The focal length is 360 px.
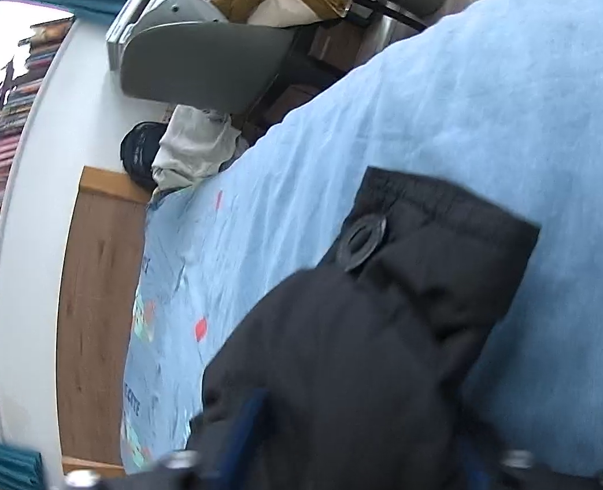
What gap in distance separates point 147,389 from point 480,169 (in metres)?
1.28

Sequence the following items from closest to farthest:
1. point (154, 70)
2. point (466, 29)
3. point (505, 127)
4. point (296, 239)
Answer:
point (505, 127) → point (466, 29) → point (296, 239) → point (154, 70)

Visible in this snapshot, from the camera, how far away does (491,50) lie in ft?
0.36

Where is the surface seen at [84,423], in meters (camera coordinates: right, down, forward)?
(-1.131, 0.823, 1.375)

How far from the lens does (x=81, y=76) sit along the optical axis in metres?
1.33

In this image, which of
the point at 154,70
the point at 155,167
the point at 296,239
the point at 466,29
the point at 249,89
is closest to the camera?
the point at 466,29

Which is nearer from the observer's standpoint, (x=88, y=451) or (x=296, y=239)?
(x=296, y=239)

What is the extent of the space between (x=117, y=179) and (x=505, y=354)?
5.342ft

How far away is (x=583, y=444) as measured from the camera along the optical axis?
1.91 inches

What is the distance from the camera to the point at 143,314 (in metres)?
1.17

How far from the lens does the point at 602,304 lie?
0.06 meters

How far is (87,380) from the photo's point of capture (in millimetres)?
1387

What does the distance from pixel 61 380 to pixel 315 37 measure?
1.75 m

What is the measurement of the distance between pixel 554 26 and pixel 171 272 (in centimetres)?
108.5

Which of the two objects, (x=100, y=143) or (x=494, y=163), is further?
(x=100, y=143)

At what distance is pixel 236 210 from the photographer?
43.0 cm

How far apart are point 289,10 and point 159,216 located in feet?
2.74

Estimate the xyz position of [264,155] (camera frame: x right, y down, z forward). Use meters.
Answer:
(-0.042, -0.099, 0.385)

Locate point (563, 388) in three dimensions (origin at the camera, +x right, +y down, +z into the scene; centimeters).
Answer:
(5.8, 3.1, 5.8)

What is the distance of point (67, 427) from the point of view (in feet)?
4.40

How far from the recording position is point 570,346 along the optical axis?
0.198 ft

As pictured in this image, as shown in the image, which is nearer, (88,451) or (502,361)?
(502,361)

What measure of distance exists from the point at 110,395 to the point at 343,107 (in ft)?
5.67
